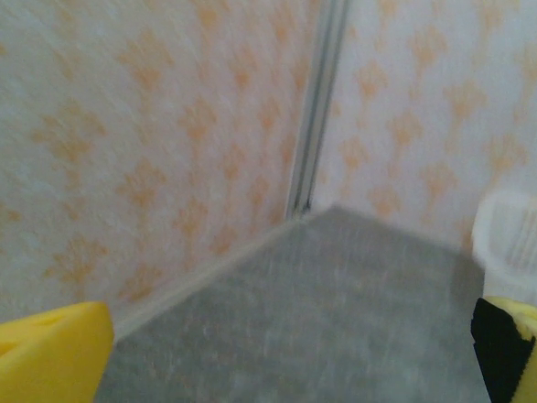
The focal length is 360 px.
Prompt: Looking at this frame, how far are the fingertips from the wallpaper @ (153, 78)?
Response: Looks like 31 centimetres.

